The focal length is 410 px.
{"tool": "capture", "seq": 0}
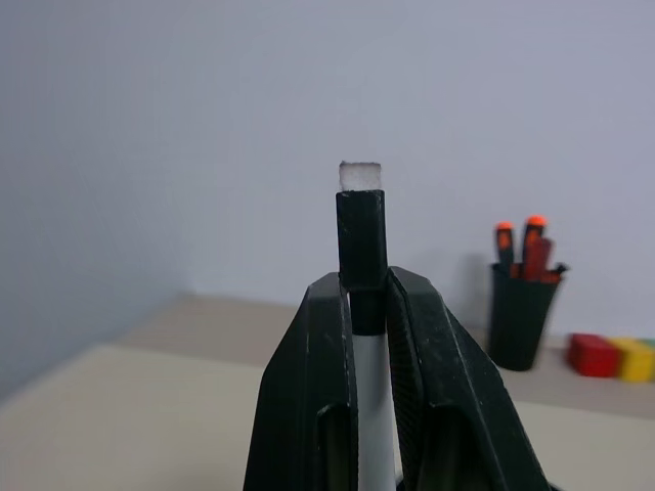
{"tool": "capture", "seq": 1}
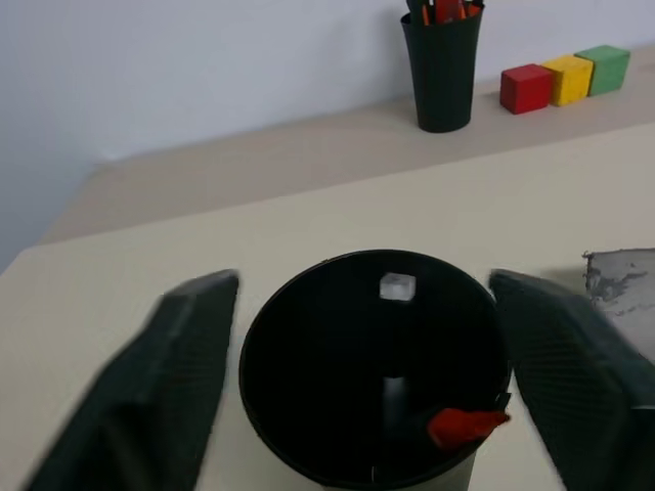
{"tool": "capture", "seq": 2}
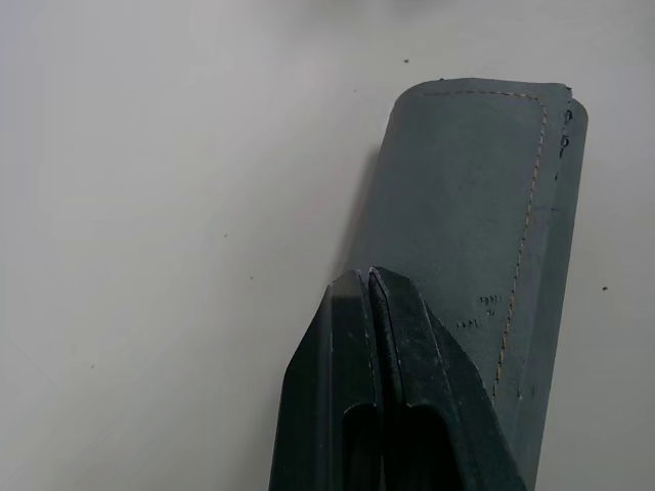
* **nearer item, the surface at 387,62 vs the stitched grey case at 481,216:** The stitched grey case at 481,216.
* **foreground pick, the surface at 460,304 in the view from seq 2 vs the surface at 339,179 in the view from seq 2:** The surface at 460,304 in the view from seq 2.
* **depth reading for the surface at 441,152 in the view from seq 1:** 43.5 centimeters.
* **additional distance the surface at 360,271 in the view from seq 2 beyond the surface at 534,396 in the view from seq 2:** 2.3 centimeters.
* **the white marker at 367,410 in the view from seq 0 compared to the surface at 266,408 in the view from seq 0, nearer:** The surface at 266,408 in the view from seq 0.
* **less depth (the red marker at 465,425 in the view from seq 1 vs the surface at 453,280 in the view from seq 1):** The red marker at 465,425 in the view from seq 1.
